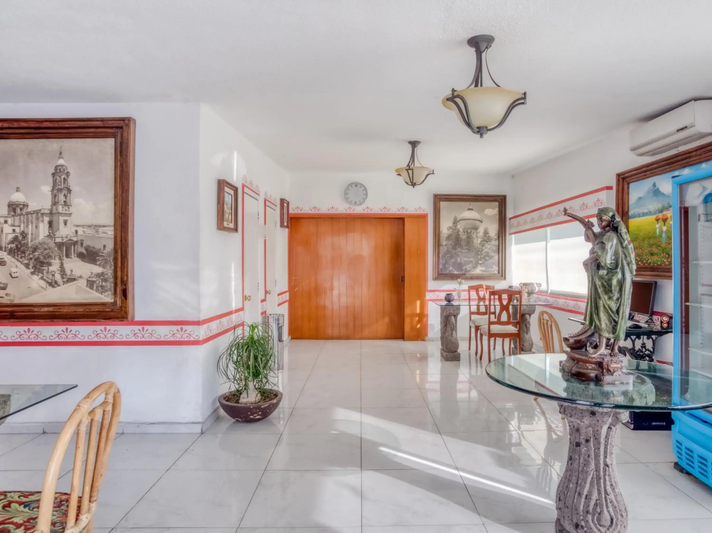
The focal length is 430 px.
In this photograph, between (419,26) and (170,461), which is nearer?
(419,26)

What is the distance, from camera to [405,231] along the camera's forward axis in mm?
6652

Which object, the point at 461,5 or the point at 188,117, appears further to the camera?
the point at 188,117

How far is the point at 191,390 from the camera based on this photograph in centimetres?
333

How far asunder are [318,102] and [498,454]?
287cm

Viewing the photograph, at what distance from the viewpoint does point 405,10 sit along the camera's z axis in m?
2.12

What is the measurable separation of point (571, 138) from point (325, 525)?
4229 millimetres

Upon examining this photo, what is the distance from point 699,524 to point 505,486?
35.3 inches

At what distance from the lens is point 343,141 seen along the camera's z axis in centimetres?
460

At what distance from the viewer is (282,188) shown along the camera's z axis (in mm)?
6172

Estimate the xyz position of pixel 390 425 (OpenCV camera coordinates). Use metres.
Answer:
(0.27, 1.24, 3.36)

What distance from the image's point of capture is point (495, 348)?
613cm

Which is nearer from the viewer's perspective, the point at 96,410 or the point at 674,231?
the point at 96,410

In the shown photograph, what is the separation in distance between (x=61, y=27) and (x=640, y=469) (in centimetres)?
417

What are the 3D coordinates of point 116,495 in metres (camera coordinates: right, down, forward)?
(-1.32, 1.27, 2.38)

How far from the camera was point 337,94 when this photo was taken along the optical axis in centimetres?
322

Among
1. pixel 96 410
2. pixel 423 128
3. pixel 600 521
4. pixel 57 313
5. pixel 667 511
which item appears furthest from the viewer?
pixel 423 128

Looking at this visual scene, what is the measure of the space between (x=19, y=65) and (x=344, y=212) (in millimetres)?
4428

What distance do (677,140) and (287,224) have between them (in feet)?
15.3

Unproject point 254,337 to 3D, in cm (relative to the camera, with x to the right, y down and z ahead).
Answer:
(-82, 58, 346)

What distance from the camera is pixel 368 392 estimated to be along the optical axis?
4207 mm

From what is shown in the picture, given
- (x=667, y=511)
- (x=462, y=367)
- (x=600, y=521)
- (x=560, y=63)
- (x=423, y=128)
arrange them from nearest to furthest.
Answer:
(x=600, y=521) < (x=667, y=511) < (x=560, y=63) < (x=423, y=128) < (x=462, y=367)

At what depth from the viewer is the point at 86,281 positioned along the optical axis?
129 inches
